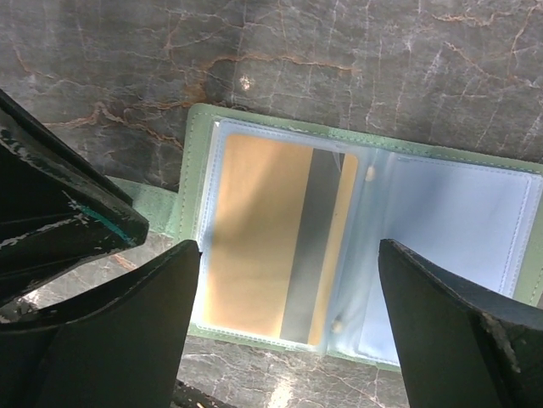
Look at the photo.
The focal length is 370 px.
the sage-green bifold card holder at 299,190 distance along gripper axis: 25 millimetres.
